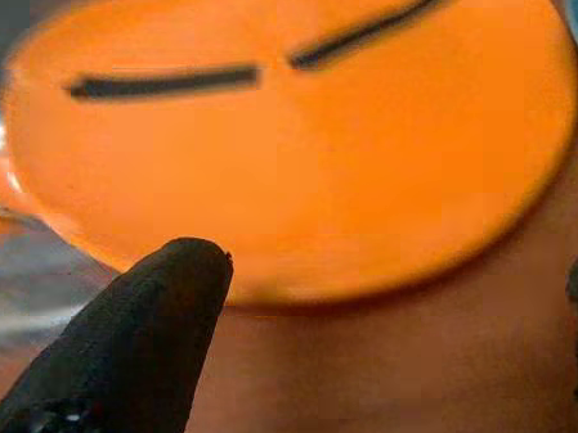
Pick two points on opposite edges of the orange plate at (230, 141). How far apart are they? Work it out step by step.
Actual span ≈ 19.5 cm
Endpoints: (16, 173), (577, 90)
Span in pixels = √((577 - 16)² + (173 - 90)²) = 567 px
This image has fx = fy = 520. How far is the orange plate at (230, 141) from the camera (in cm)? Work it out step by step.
Depth = focal length · actual span / span in pixels = 520 · 19.5 / 567 = 17.9 cm
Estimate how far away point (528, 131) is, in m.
0.162
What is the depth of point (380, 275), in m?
0.134
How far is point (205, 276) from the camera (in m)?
0.090
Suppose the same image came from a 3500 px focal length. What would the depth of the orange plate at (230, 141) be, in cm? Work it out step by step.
Depth = focal length · actual span / span in pixels = 3500 · 19.5 / 567 = 120.4 cm
